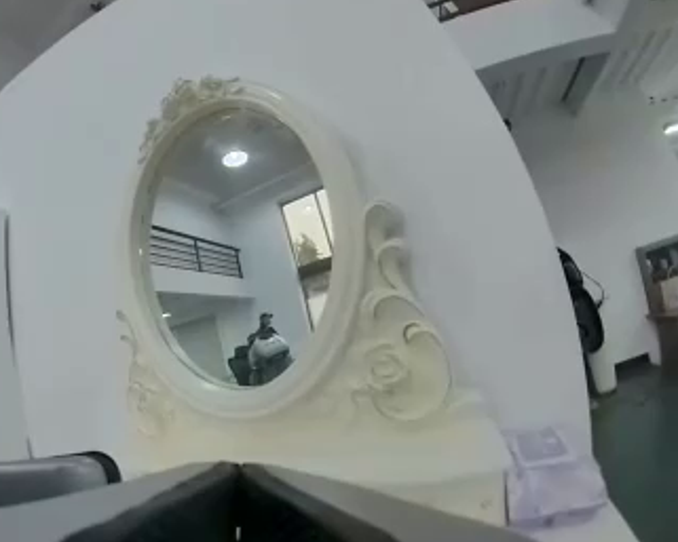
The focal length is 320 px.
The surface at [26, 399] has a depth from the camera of 30.4 in.
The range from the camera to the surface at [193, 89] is 23.3 in.
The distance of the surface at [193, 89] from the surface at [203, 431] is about 28.1 in.
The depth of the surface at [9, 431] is 27.3 in.
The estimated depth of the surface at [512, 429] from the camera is 16.4 in.
